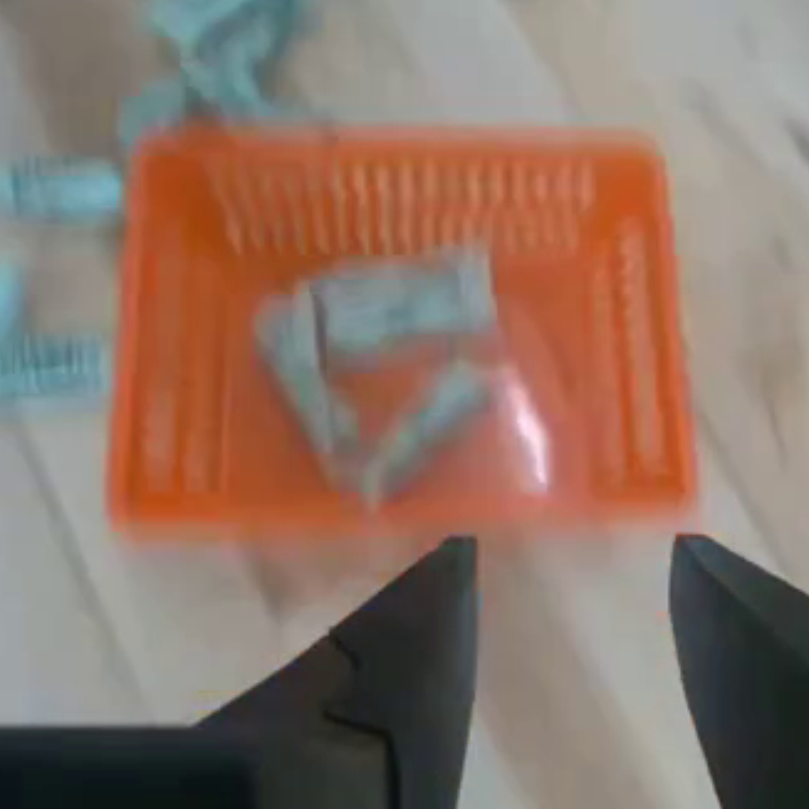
What distance lies between the orange bin near [263, 204] and the tips of the gripper (millimeters)? Just the number.
=> 187
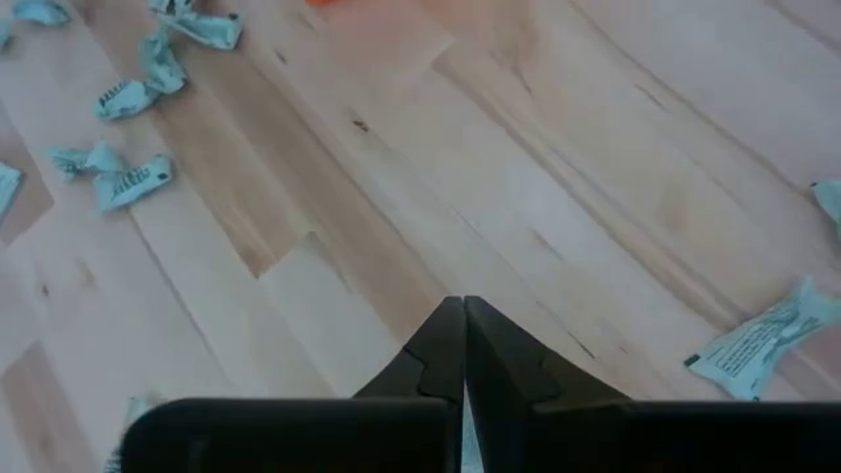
What distance lies between the pale green sachet near [121, 188] and the tips of the gripper (millimeters)? Just the number.
=> 260
